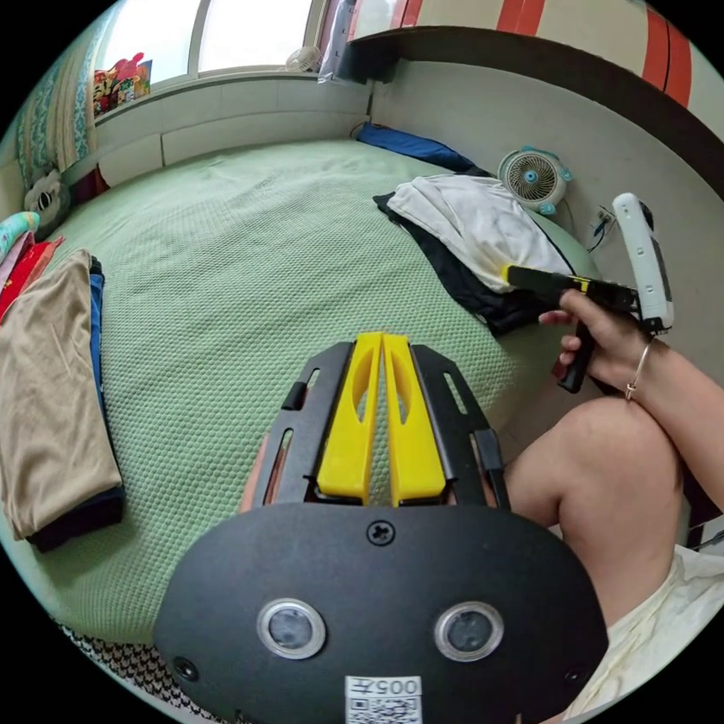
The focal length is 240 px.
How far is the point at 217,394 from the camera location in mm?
288

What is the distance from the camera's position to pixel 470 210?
0.42m

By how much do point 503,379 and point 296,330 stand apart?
34.0cm

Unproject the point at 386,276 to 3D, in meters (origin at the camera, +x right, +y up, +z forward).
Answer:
(0.043, 0.160, 0.436)

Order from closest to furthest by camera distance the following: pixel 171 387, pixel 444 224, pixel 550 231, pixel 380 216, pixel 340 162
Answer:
pixel 171 387 → pixel 444 224 → pixel 380 216 → pixel 550 231 → pixel 340 162

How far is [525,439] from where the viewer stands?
1.02 metres

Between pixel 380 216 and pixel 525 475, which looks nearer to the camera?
pixel 525 475

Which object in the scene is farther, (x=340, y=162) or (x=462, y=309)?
(x=340, y=162)

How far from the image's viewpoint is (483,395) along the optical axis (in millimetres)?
341

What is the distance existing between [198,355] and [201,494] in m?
0.19

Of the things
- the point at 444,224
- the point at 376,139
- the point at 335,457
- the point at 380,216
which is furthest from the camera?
the point at 376,139

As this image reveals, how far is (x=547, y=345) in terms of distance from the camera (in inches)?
16.02

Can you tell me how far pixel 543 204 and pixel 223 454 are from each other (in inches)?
54.93

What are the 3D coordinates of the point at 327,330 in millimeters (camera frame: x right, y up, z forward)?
(-52, 46, 360)

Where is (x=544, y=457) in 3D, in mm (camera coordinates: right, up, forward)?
(265, -147, 279)

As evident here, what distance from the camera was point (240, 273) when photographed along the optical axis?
41.0cm

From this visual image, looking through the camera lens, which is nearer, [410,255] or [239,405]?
[239,405]

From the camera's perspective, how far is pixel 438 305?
0.40 metres

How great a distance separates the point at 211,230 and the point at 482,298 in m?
0.62

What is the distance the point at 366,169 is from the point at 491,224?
2.495ft

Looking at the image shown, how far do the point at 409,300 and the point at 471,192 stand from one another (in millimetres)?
356

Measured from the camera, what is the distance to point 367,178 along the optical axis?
75.4cm

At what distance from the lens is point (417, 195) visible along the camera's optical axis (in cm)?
46.4
